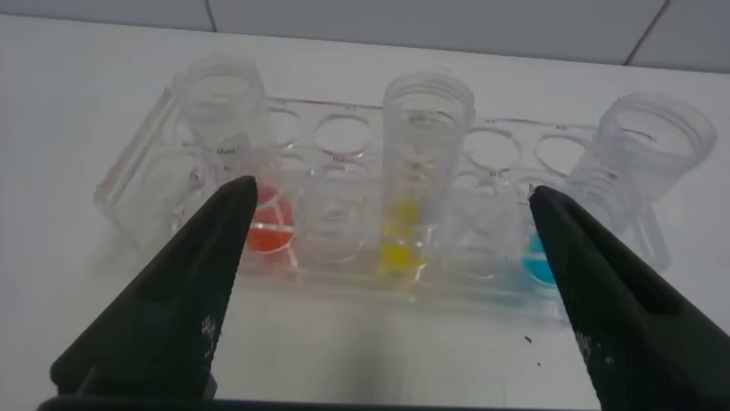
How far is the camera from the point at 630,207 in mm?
138

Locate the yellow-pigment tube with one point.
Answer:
[424,171]

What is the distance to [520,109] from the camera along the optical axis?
30.9 cm

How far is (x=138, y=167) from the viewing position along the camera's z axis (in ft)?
0.89

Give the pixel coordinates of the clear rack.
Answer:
(149, 182)

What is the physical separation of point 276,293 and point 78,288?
119 millimetres

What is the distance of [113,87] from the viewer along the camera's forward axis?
0.33 meters

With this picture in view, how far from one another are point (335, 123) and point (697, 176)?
0.27 meters

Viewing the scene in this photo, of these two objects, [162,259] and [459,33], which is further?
[459,33]

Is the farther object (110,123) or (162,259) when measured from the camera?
(110,123)

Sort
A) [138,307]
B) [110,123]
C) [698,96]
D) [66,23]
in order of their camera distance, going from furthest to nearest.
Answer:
[66,23] > [698,96] > [110,123] > [138,307]

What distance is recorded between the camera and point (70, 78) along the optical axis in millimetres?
333

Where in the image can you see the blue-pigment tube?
(639,160)

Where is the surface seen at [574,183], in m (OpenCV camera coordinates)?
(0.084, -0.010, 0.146)

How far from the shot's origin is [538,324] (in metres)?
0.20

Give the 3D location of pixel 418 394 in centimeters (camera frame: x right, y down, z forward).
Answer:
(2.7, 9.1, 18.1)

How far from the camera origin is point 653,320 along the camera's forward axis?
7.4 cm

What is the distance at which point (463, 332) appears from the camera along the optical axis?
0.20 metres

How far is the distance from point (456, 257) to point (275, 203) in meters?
0.11

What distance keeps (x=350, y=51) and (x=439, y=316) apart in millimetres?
264
